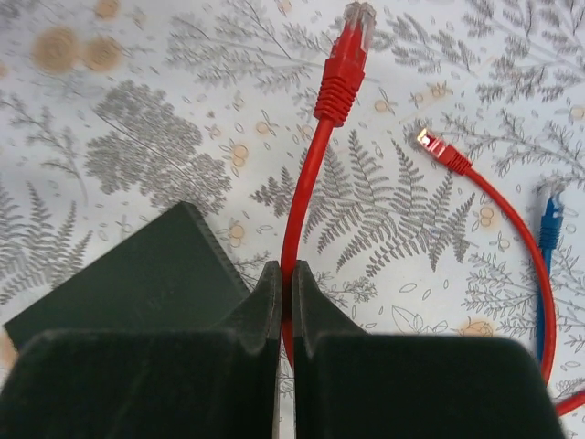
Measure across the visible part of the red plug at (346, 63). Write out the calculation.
Actual size ≈ 1.3 cm
Edges: (327, 60), (363, 67)
Apparent size = sqrt((363 - 327)^2 + (67 - 60)^2) = 37 px
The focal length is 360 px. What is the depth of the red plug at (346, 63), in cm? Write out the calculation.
Depth = focal length * actual size / apparent size = 360 * 1.3 / 37 = 12.6 cm
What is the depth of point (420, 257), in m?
0.252
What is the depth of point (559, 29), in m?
0.252
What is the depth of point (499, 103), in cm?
25.3
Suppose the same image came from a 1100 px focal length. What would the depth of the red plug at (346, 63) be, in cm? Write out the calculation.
Depth = focal length * actual size / apparent size = 1100 * 1.3 / 37 = 38.6 cm
